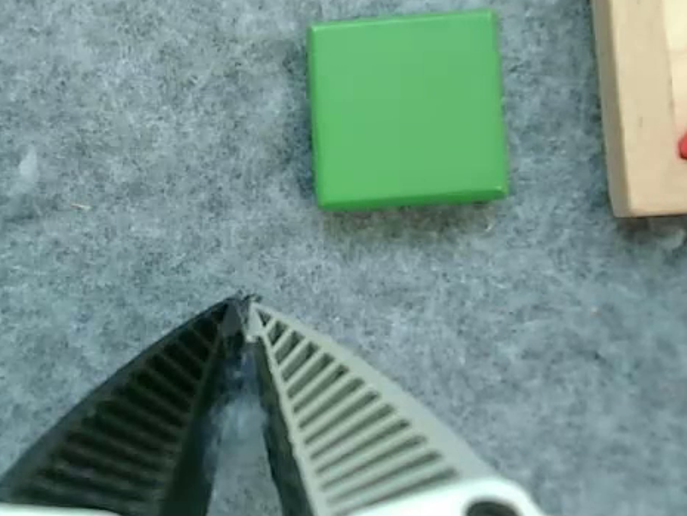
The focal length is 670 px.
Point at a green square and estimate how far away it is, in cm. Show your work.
Pixel: (408, 127)
Endpoints: (312, 118), (502, 103)
Apparent size = √((502 - 312)² + (118 - 103)²) = 191 px
Physical size ≈ 3.4 cm
Depth = focal length × physical size / apparent size = 670 × 3.4 / 191 = 11.9 cm
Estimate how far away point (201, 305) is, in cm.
13.4
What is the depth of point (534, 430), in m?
0.125
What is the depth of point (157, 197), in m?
0.136
